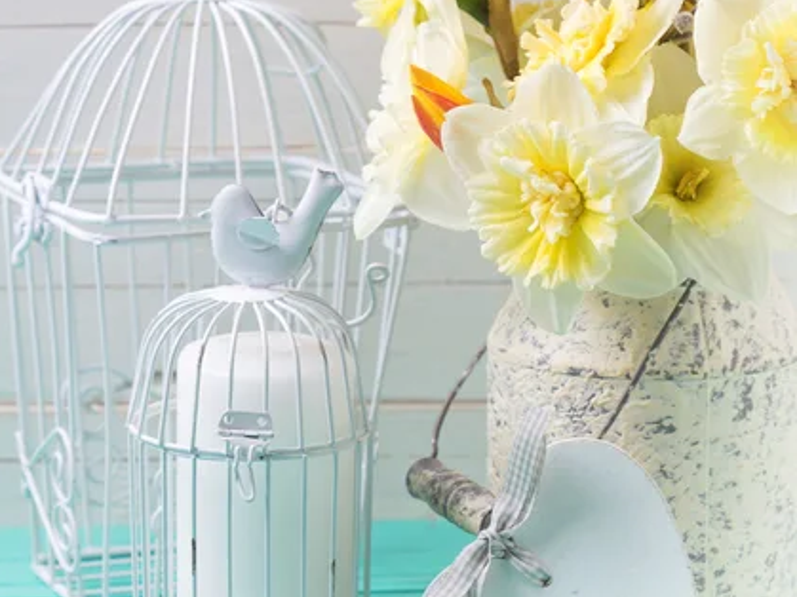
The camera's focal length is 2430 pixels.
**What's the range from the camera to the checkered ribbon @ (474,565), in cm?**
91.5

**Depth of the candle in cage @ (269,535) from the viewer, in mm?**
934

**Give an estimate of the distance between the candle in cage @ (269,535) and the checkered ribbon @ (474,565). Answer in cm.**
8.0

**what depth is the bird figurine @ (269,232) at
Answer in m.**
0.931

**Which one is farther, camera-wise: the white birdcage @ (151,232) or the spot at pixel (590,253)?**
white birdcage @ (151,232)

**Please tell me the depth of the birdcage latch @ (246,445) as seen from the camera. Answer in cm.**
92.4

